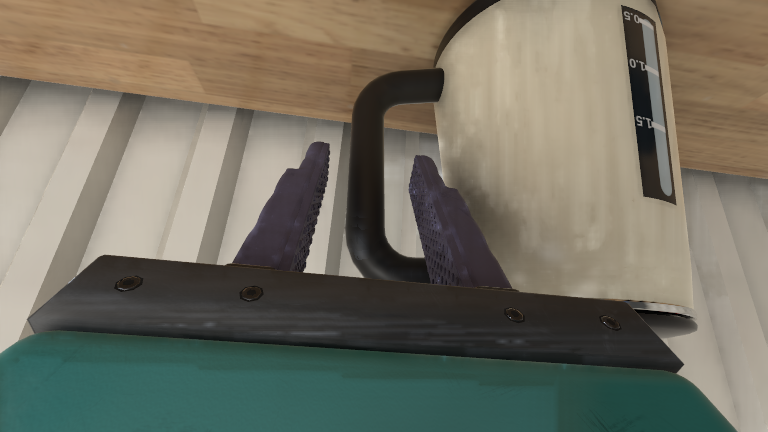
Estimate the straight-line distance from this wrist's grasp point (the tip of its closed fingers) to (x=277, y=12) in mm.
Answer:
139

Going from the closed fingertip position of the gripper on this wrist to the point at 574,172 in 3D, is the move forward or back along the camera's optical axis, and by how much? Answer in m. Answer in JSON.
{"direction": "back", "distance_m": 0.044}

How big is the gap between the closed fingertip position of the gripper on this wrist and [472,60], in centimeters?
9.3

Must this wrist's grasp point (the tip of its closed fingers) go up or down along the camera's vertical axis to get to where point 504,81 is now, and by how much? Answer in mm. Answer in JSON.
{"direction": "up", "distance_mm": 46}

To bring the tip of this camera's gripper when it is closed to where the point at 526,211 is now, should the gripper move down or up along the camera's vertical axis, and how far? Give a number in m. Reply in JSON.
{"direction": "down", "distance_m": 0.028}

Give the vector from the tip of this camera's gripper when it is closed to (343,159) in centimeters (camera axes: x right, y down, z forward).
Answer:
(-3.6, -3.1, 15.6)

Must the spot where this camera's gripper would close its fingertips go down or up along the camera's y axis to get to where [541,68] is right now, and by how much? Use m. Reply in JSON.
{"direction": "up", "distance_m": 0.050}

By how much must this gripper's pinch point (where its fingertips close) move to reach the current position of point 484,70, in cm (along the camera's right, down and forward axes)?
(6.8, -5.7, -0.5)

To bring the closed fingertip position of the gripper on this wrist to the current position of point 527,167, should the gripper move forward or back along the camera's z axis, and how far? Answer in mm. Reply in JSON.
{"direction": "back", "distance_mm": 34}

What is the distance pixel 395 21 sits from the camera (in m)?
0.241

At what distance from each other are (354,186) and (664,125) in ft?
0.548

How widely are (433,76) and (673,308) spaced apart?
188mm

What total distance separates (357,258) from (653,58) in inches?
7.66

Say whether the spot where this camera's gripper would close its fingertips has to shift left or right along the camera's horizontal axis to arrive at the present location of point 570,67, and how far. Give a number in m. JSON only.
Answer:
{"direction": "right", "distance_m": 0.106}

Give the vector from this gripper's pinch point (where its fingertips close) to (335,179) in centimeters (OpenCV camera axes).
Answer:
(-4.2, -0.8, 14.2)

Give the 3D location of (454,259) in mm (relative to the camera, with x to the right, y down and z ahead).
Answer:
(24, 15, 113)

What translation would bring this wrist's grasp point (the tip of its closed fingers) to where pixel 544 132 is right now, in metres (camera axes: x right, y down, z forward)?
(0.090, -0.013, -0.034)

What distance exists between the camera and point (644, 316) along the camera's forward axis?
0.143 m

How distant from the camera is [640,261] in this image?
0.489ft

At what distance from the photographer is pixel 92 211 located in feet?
1.030
